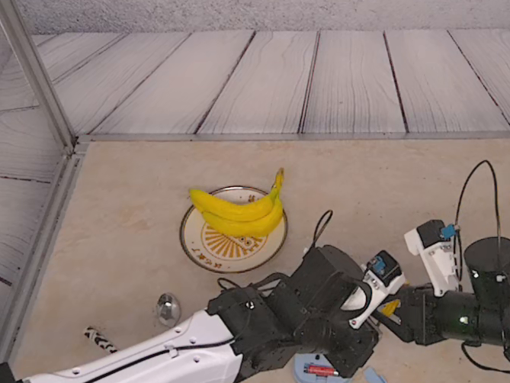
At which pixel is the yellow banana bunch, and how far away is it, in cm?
(250, 218), 104.1 cm
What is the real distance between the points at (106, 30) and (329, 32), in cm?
41.8
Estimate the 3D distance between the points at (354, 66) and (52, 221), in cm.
66.6
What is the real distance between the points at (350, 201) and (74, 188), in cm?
56.1
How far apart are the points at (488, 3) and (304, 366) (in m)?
0.705
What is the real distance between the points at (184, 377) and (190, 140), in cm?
82.2
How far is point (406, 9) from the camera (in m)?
1.051
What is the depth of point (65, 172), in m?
1.230
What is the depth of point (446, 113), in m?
1.237
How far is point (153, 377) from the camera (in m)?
0.485
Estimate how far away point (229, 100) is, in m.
1.200
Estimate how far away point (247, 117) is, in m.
1.239
